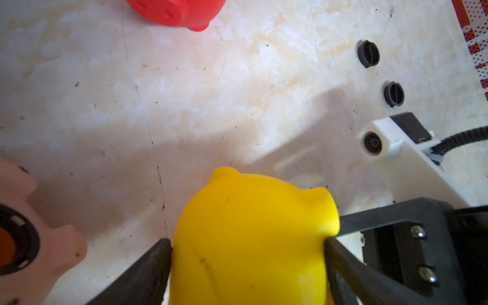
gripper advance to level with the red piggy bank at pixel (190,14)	0.092 m
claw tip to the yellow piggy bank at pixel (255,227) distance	0.025 m
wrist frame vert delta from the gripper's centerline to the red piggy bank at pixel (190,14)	up: 0.115 m
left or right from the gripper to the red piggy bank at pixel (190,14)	left
